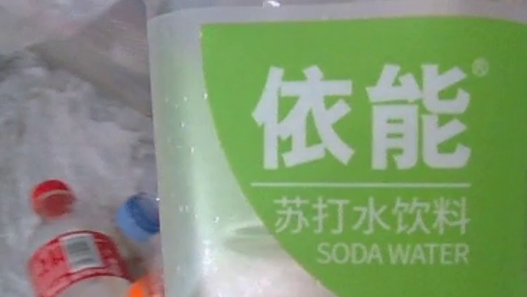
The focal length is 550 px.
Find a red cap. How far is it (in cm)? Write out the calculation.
Position in the image: (51, 196)
Edge pixels: (52, 180), (52, 217)
Size in pixels = 217 - 180 = 37 px
True size: about 2.9 cm
Depth = focal length * true size / size in pixels = 550 * 2.9 / 37 = 43.1 cm
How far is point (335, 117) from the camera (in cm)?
6.5
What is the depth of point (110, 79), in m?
0.362
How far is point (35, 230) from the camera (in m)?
0.471
